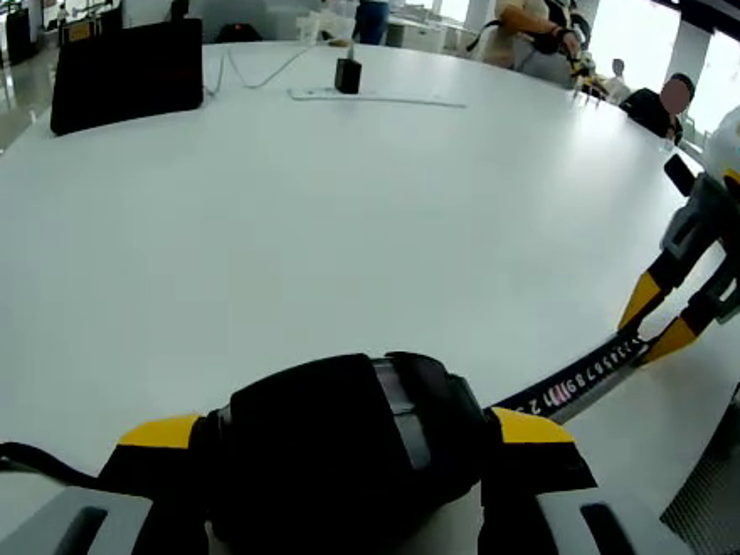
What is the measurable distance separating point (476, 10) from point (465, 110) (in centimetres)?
618.4

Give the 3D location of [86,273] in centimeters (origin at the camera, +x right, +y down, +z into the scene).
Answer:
(-19.5, 0.1, 18.9)

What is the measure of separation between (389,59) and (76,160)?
0.810 m

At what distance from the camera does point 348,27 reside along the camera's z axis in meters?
0.830

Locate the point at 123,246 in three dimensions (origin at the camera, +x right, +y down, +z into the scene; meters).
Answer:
(-0.178, -0.020, 0.213)

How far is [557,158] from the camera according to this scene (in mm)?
478

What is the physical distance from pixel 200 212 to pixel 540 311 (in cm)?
26.6

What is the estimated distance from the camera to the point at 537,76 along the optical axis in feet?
4.135

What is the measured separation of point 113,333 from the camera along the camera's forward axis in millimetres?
166

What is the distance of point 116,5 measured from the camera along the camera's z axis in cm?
285.9

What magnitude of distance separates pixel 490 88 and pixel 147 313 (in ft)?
2.977

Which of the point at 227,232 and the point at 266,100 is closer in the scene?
the point at 227,232

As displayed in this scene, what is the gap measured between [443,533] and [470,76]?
101.9cm

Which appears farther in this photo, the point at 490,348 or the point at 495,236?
the point at 495,236

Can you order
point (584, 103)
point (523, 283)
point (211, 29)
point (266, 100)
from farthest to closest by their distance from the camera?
1. point (584, 103)
2. point (211, 29)
3. point (266, 100)
4. point (523, 283)

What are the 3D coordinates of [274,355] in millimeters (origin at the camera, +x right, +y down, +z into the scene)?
(-50, 42, 181)

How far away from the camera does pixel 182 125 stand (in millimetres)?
366

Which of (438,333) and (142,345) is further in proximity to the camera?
(438,333)

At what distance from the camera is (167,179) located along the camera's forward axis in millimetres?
279

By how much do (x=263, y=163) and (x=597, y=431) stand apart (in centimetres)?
34.9

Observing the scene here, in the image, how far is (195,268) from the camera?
0.699 ft

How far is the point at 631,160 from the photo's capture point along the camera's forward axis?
0.625 metres

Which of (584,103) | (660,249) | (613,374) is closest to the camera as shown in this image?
(613,374)
